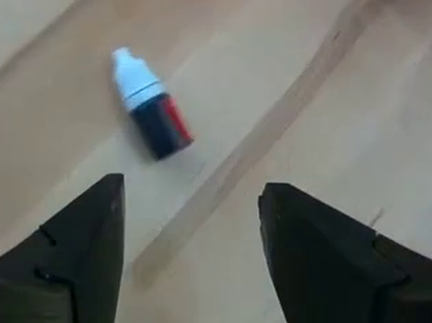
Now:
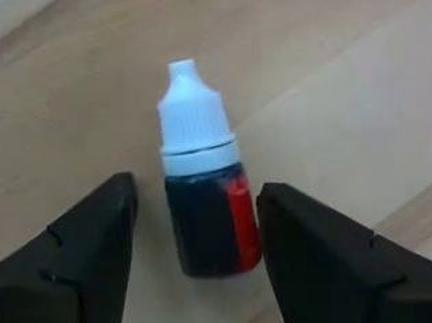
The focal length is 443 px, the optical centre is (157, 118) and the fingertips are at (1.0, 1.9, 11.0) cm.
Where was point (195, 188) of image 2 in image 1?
[145, 110]
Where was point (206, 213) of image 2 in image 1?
[154, 119]
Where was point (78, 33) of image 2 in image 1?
[61, 45]
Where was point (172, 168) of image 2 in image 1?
[131, 105]
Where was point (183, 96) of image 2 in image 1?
[126, 64]
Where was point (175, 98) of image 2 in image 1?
[122, 67]
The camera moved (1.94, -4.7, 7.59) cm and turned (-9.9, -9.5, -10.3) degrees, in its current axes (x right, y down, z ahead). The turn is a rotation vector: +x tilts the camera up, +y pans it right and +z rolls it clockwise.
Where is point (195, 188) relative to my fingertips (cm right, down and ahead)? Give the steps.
Same point in image 1: (145, 110)
Lens distortion: small
Without the rotation = (145, 110) rotated by (9.9, 9.5, 10.3) degrees = (228, 37)
Disparity in y = 37 − 188 = -151 px
Pixels from centre = 37 − 118 = -81 px
Depth = (focal length × move down − pixels from centre × move ahead) / disparity = (443 × (-4.7) − (-81) × 7.59) / (-151) = (-2082.1 − (-614.79)) / (-151) = -1467.31 / (-151) = 9.7 cm
Right of the camera = (x − centre x) × depth / focal length = (195 − 157) × 9.7 / 443 = 0.8 cm
Down from the camera = (y − centre y) × depth / focal length = (188 − 118) × 9.7 / 443 = 1.5 cm
From the fingertips = (right, down, depth) − fingertips = (0.8, 1.5, 9.7) − (1.0, 1.9, 11.0) = (-0.2, -0.4, -1.3) cm
Between the fingers? yes
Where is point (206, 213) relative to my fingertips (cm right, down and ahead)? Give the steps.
Same point in image 1: (154, 119)
Lens distortion: small
Without the rotation = (154, 119) rotated by (9.9, 9.5, 10.3) degrees = (235, 48)
Disparity in y = 48 − 213 = -165 px
Pixels from centre = 48 − 118 = -70 px
Depth = (focal length × move down − pixels from centre × move ahead) / disparity = (443 × (-4.7) − (-70) × 7.59) / (-165) = (-2082.1 − (-531.3)) / (-165) = -1550.8 / (-165) = 9.4 cm
Right of the camera = (x − centre x) × depth / focal length = (206 − 157) × 9.4 / 443 = 1.0 cm
Down from the camera = (y − centre y) × depth / focal length = (213 − 118) × 9.4 / 443 = 2.0 cm
From the fingertips = (right, down, depth) − fingertips = (1.0, 2.0, 9.4) − (1.0, 1.9, 11.0) = (0.0, 0.1, -1.6) cm
Between the fingers? yes
